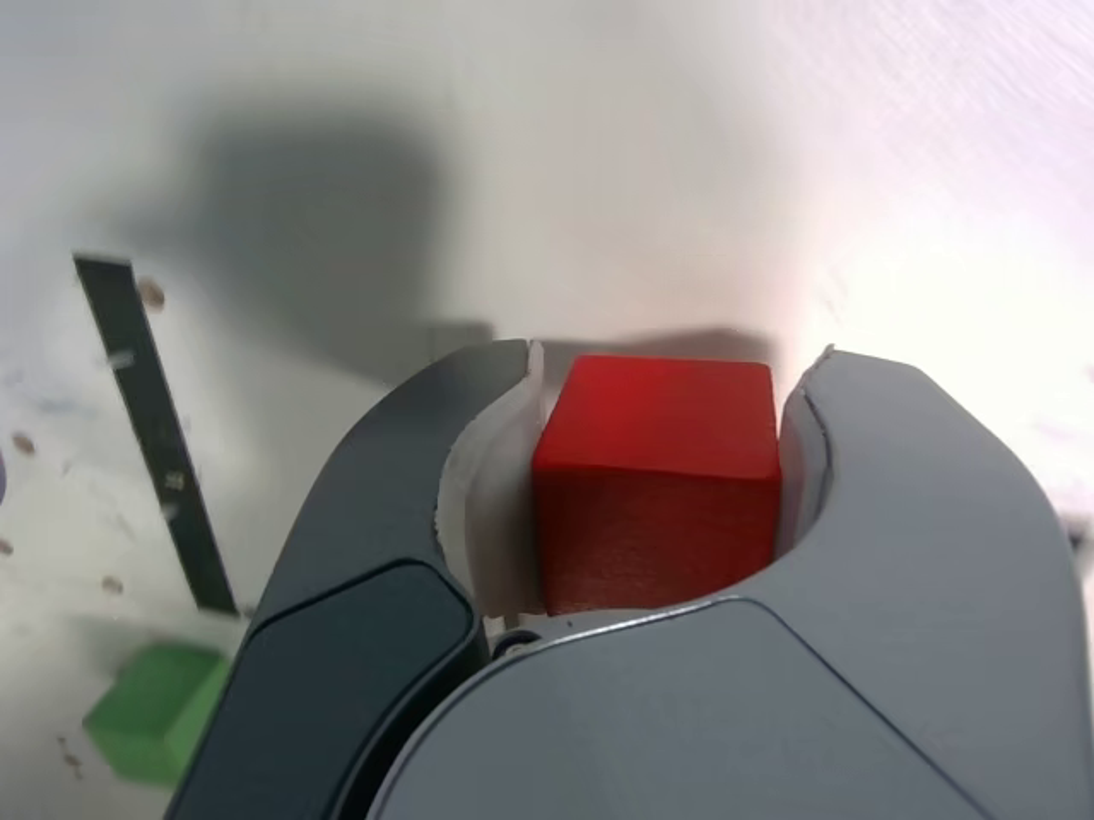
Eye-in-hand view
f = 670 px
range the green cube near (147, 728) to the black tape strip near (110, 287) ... 17.3 cm
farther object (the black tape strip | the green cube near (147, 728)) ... the green cube
